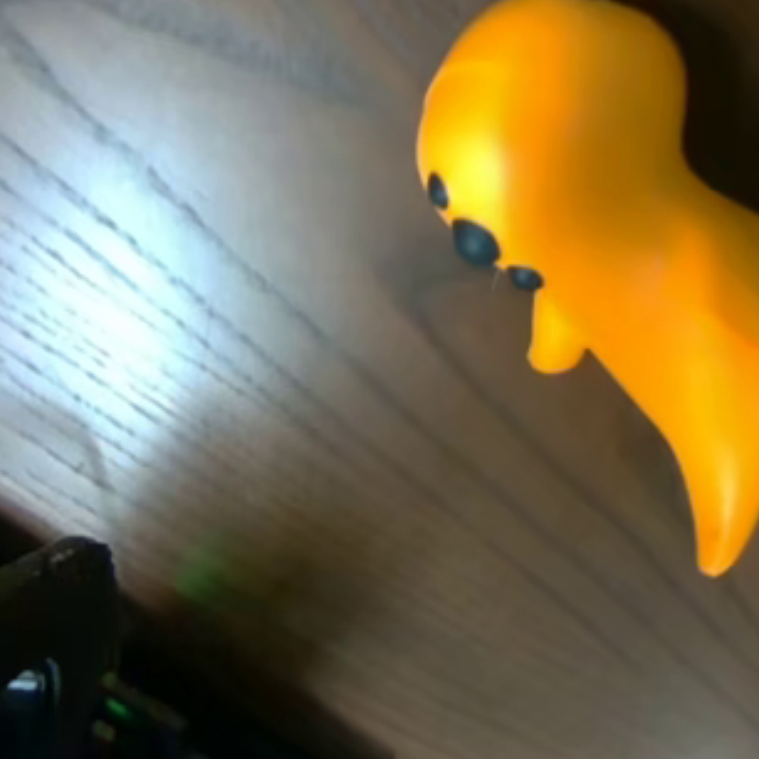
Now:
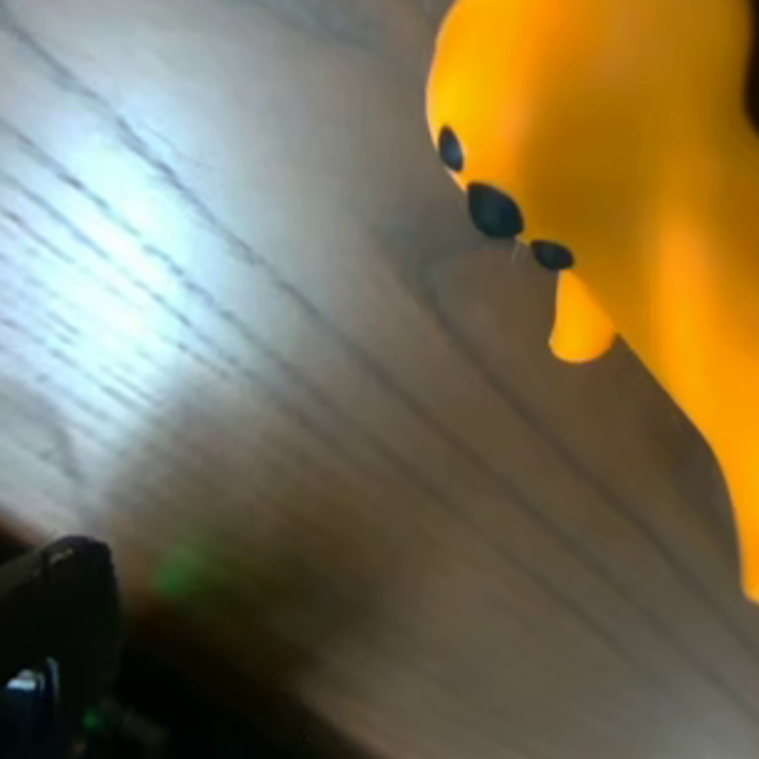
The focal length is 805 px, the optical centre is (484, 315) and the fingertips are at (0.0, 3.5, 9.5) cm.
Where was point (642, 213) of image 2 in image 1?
[602, 241]
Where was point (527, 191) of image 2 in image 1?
[504, 225]
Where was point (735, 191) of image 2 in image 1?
[678, 221]
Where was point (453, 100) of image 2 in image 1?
[440, 150]
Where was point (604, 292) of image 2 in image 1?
[573, 310]
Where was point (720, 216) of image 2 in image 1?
[668, 242]
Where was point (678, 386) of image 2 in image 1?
[639, 390]
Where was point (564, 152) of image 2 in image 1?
[535, 192]
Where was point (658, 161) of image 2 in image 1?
[614, 198]
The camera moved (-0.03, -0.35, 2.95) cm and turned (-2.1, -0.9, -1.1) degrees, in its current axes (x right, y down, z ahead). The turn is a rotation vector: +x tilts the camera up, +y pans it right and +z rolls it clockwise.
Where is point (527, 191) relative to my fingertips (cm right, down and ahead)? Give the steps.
Match in image 1: (504, 225)
Lens distortion: small
Corrected for the turn = (504, 225) rotated by (2.1, 0.9, 1.1) degrees = (519, 195)
Parallax in x = 519 - 527 = -8 px, too small to triangulate
Depth ≈ 14.7 cm
Right of the camera = (x - centre x) × depth / focal length = (527 - 484) × 14.7 / 805 = 0.8 cm
Down from the camera = (y - centre y) × depth / focal length = (191 - 315) × 14.7 / 805 = -2.3 cm
Offset = (right, down, depth) - fingertips = (0.8, -2.3, 14.7) - (0.0, 3.5, 9.5) = (0.8, -5.8, 5.2) cm
Would closing now pinch that exact spot? no
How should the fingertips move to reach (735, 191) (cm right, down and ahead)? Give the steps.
Match in image 1: (678, 221)
Lens distortion: small
Corrected for the turn = (678, 221) rotated by (2.1, 0.9, 1.1) degrees = (694, 194)
Parallax in x = 694 - 735 = -41 px
Pixels from centre = 694 - 484 = 210 px
Depth = (focal length × move right - pixels from centre × move ahead) / parallax = (805 × (-0.03) - 210 × 2.95) / (-41) = (-24.15 - 619.5) / (-41) = -643.65 / (-41) = 15.7 cm
Right of the camera = (x - centre x) × depth / focal length = (735 - 484) × 15.7 / 805 = 4.9 cm
Down from the camera = (y - centre y) × depth / focal length = (191 - 315) × 15.7 / 805 = -2.4 cm
Offset = (right, down, depth) - fingertips = (4.9, -2.4, 15.7) - (0.0, 3.5, 9.5) = (4.9, -5.9, 6.2) cm
Would closing now pinch that exact spot? no
